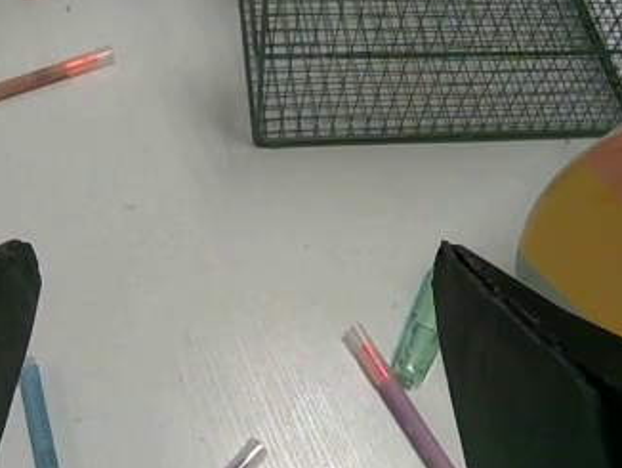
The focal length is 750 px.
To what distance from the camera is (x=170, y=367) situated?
45.5 centimetres

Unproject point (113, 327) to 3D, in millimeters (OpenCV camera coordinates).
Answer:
(-123, 58, 463)

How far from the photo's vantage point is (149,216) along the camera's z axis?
50.4 cm

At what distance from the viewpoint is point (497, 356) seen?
0.12m

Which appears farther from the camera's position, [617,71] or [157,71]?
[617,71]

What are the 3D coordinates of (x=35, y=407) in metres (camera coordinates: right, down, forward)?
(-0.159, 0.100, 0.429)

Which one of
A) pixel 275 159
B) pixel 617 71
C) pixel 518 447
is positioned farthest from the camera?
pixel 617 71

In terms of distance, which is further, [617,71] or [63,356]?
[617,71]

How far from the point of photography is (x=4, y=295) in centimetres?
13.1

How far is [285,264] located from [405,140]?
14.0 cm

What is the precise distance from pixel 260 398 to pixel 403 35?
330 mm

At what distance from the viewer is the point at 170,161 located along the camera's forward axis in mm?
529

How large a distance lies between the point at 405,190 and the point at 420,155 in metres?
0.03

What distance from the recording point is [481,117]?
0.58m

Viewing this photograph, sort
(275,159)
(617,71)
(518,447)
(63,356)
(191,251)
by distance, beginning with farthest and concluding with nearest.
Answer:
(617,71), (275,159), (191,251), (63,356), (518,447)

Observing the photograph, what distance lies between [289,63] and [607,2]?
303 millimetres

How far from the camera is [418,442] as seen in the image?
1.466 ft

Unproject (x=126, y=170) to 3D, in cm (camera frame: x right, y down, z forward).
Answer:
(-13.1, -4.5, 52.1)

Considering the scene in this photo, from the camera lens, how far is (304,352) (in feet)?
1.54

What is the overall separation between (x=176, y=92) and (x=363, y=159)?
151 millimetres

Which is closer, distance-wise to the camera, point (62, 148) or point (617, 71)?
point (62, 148)

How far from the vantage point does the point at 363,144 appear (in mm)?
556

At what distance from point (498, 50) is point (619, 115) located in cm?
10.7
